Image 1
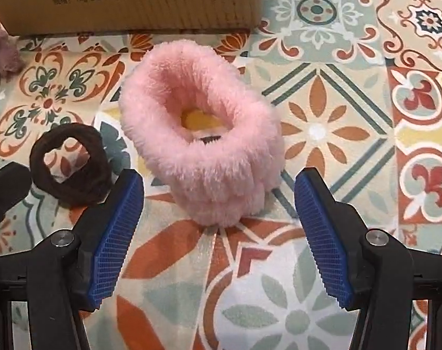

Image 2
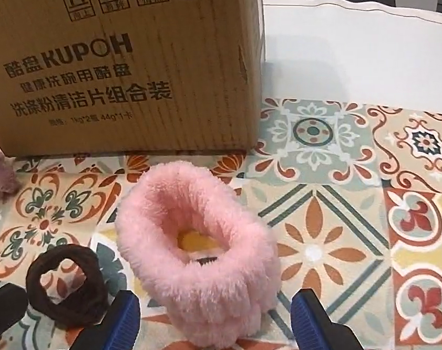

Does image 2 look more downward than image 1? no
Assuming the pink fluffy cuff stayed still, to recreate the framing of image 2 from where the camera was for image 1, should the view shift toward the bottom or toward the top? toward the top
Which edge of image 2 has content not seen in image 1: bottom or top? top
